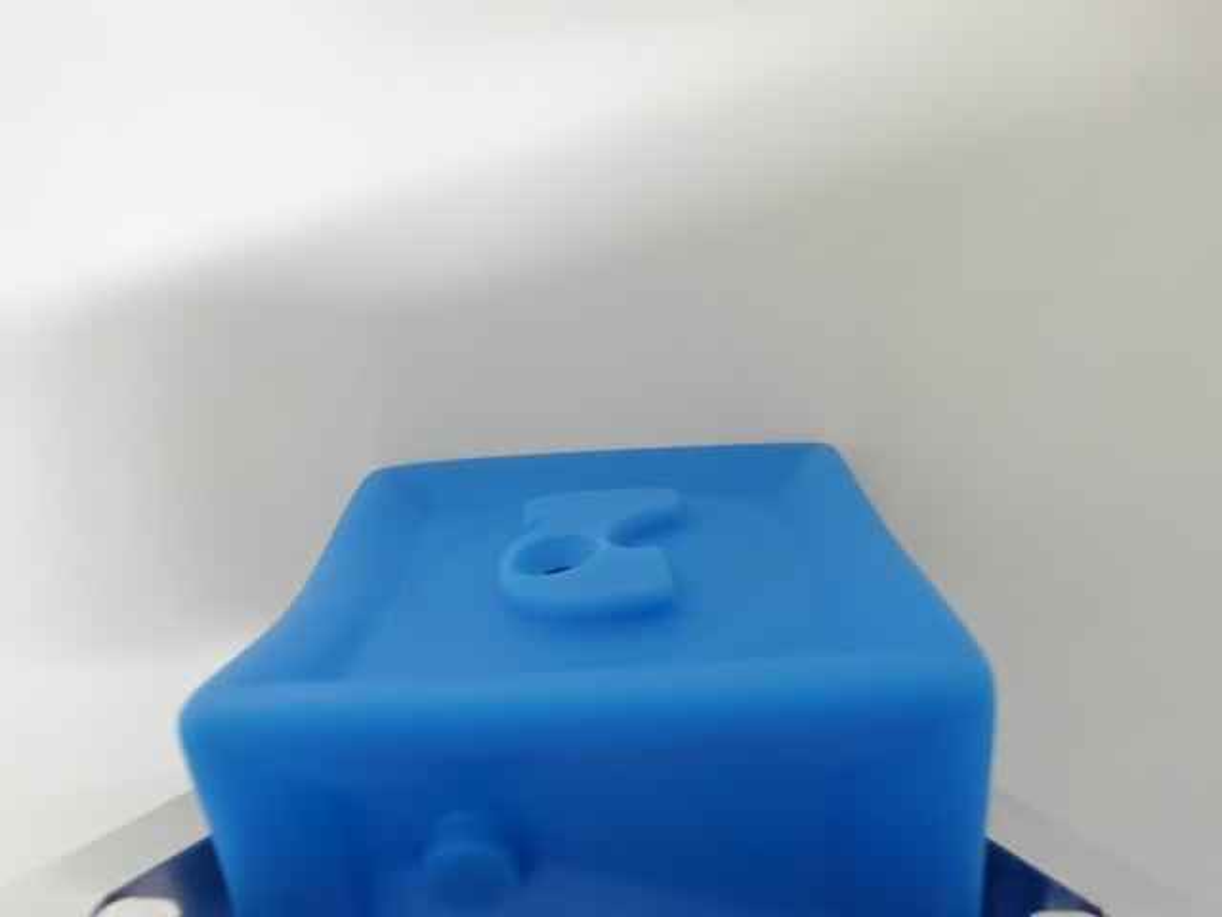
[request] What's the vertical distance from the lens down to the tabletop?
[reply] The camera is at 10.5 centimeters.
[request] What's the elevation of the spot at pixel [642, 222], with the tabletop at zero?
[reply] Its height is 0.0 centimeters.
